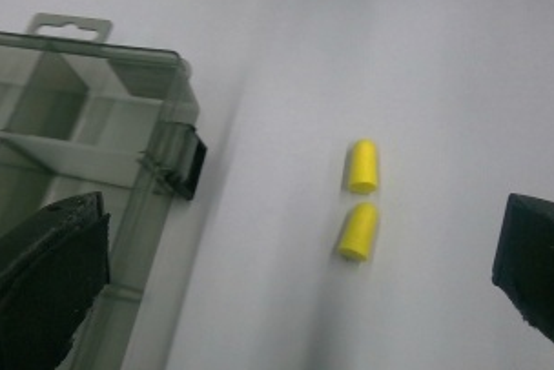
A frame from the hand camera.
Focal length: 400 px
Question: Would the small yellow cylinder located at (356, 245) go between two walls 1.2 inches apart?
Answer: Yes

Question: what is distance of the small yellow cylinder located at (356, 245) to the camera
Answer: About 0.162 meters

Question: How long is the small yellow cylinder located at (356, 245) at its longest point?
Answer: About 0.025 meters

